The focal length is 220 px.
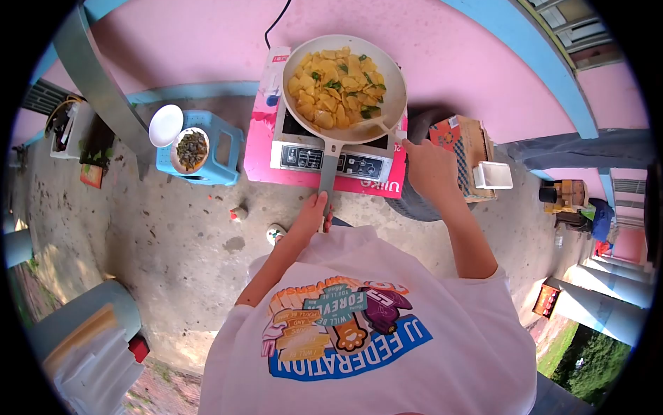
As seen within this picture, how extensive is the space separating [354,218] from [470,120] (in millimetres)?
966

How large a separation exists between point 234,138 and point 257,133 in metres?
0.584

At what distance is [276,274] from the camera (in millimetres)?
358

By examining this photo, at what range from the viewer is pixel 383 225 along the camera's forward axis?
59.08 inches

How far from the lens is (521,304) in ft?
6.612

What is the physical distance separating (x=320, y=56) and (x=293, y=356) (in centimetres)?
66.8

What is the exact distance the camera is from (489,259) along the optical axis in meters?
0.273

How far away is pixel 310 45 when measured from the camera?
1.521ft

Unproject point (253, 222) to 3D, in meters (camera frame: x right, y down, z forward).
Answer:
(-0.506, 0.096, 1.337)

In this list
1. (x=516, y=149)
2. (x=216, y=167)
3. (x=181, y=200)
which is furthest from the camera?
(x=516, y=149)

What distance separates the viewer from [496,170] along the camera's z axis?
75.8cm

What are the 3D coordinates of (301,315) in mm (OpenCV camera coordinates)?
(-39, 141, 257)

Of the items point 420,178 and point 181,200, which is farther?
point 181,200

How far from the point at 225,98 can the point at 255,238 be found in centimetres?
97.4

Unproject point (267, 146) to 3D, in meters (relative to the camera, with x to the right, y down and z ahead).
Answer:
(-0.204, -0.195, 0.649)

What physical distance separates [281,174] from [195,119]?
1.782 ft

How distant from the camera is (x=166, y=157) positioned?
0.756m

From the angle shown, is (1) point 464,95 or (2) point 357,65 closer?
(2) point 357,65

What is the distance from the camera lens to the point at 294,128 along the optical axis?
0.558 m

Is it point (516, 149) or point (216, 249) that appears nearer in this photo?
point (216, 249)

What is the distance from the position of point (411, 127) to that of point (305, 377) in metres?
1.109

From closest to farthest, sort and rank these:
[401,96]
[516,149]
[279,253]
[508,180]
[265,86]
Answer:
[279,253] < [401,96] < [265,86] < [508,180] < [516,149]

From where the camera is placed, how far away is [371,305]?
9.83 inches
